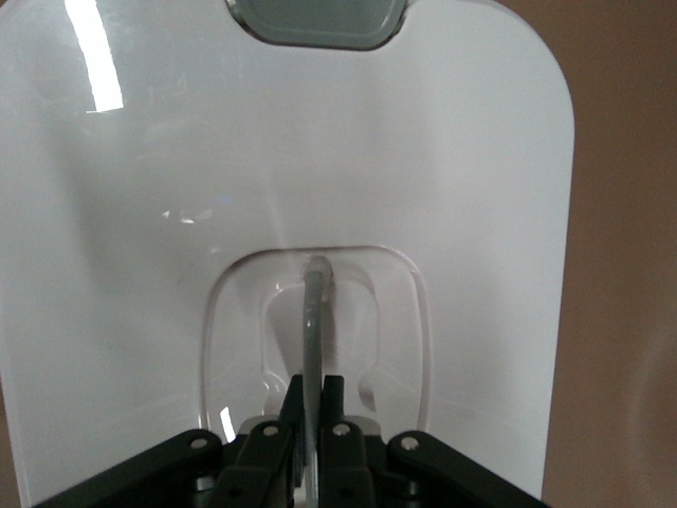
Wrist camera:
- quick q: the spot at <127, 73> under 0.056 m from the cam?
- No
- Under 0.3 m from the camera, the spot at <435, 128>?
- Yes
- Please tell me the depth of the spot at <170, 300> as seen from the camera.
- 0.145 m
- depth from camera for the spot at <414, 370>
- 0.160 m
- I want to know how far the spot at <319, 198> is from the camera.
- 0.141 m
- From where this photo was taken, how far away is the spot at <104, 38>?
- 0.115 m
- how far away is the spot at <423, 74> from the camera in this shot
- 0.137 m
